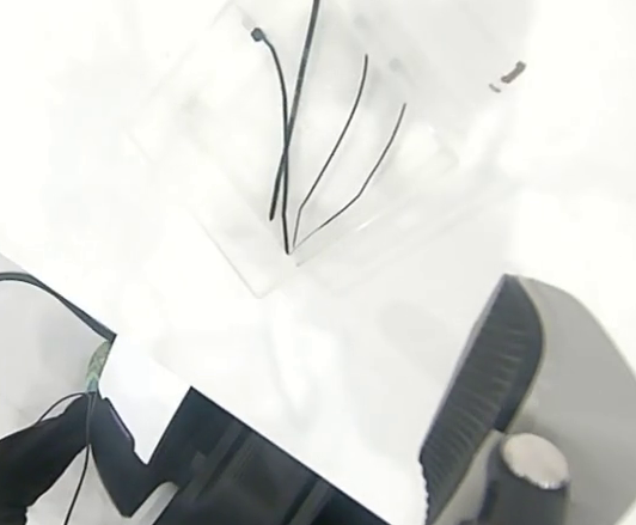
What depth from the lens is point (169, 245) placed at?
0.268m

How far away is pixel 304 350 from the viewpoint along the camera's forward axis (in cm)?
26.7

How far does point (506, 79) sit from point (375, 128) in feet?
0.153

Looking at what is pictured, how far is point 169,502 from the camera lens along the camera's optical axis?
0.721 m

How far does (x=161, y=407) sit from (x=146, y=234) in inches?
20.85

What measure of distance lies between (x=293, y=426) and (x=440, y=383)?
0.081 m

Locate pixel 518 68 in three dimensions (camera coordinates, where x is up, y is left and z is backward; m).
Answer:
(0.066, -0.065, -0.205)

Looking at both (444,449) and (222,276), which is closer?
(444,449)

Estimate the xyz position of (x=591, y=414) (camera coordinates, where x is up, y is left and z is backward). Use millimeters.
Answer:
(-23, -39, -91)

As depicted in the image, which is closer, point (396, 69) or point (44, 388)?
point (396, 69)

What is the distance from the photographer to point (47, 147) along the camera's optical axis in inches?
10.53

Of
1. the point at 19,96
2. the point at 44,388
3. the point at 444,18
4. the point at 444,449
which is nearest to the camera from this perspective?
the point at 444,449

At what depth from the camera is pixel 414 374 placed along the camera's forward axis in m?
0.255

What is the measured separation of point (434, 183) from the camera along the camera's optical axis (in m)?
0.225

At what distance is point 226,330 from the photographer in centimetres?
27.5

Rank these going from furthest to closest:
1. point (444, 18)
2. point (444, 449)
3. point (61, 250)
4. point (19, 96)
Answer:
point (61, 250) > point (19, 96) > point (444, 18) > point (444, 449)

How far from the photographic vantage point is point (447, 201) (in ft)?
0.741

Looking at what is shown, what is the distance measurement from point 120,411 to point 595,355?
794 mm

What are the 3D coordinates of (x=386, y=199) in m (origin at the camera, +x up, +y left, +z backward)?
(0.025, -0.025, -0.231)

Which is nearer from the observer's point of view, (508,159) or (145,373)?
(508,159)

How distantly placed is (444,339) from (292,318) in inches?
2.69

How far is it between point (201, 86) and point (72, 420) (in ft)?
3.180

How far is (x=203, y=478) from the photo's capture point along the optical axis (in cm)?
73.0
